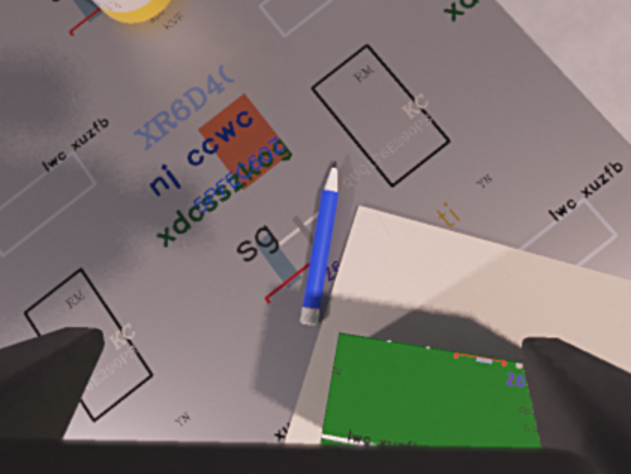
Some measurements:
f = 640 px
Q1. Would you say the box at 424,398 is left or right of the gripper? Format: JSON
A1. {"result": "right"}

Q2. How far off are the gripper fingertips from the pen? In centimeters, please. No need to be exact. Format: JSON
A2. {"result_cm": 29}

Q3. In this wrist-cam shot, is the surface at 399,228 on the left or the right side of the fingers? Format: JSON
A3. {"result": "right"}

